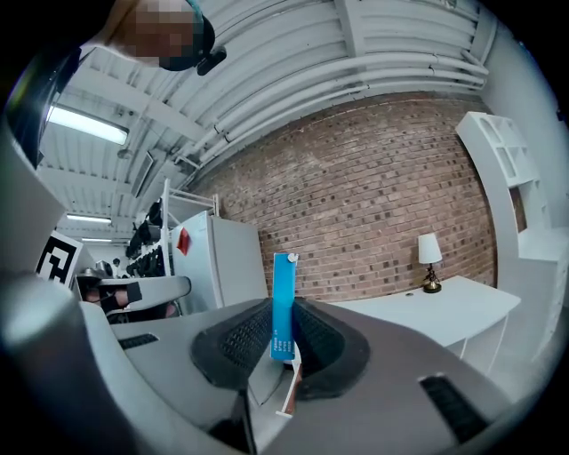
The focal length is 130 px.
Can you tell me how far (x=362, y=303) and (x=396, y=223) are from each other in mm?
635

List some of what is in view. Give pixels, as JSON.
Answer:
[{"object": "box", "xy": [283, 280]}]

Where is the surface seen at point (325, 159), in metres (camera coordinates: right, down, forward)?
(0.350, -0.598, 1.081)

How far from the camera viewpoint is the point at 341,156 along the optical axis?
102.6 cm

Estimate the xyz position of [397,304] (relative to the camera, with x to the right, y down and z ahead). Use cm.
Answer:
(70.8, 48.8, 63.3)

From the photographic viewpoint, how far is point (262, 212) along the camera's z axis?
4.210 feet

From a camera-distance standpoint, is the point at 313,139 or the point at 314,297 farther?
the point at 313,139

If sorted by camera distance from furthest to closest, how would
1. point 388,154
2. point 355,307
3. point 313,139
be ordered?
point 313,139 → point 388,154 → point 355,307

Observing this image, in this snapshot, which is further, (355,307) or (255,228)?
(255,228)

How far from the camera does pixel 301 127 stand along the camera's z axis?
120.3 centimetres

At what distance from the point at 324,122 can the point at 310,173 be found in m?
0.60

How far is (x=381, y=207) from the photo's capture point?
880mm

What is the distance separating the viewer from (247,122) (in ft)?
3.74

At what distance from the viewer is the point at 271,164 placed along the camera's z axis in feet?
4.25

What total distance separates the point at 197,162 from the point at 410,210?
234.8 centimetres

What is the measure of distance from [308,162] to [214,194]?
1.25 meters

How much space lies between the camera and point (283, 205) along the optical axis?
3.948 ft

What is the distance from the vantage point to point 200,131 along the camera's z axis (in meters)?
1.31
